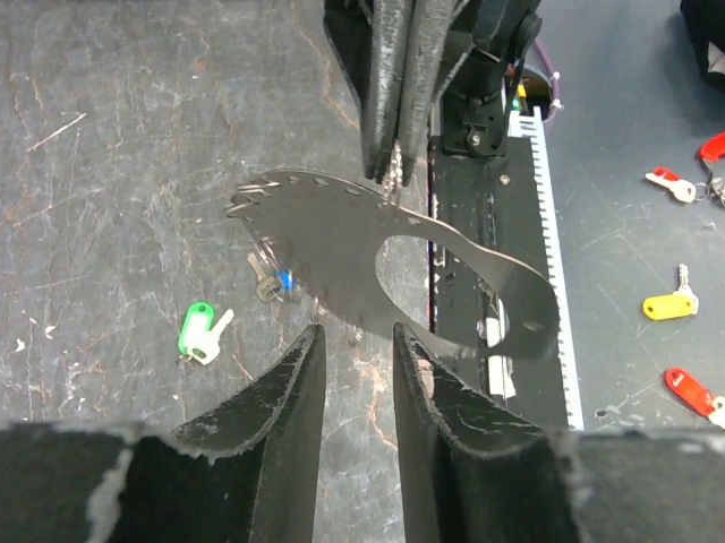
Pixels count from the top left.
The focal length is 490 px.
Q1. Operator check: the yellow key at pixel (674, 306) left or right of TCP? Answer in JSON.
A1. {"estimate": "right"}

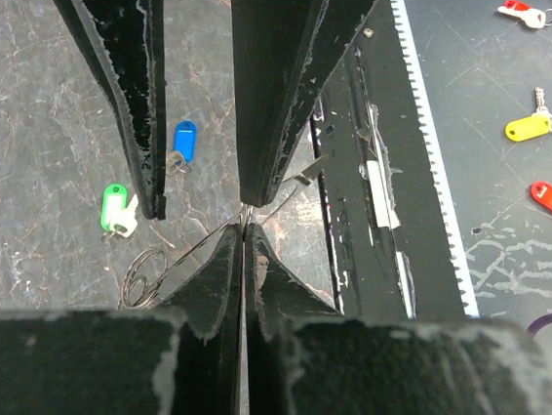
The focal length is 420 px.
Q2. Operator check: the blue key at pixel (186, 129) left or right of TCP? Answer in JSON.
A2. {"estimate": "left"}

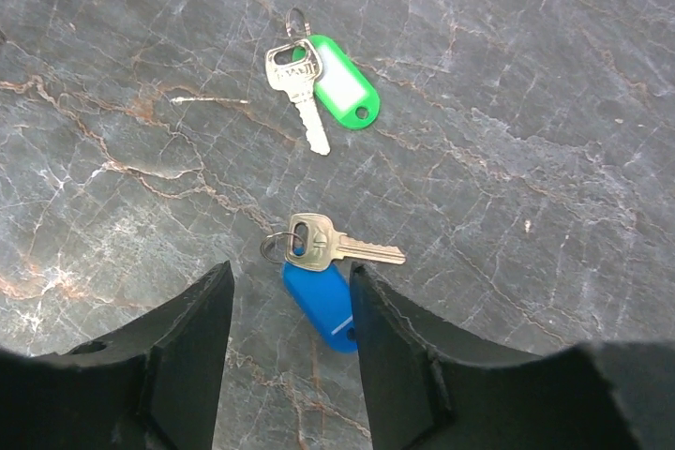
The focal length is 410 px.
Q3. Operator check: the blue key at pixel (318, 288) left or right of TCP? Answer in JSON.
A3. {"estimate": "right"}

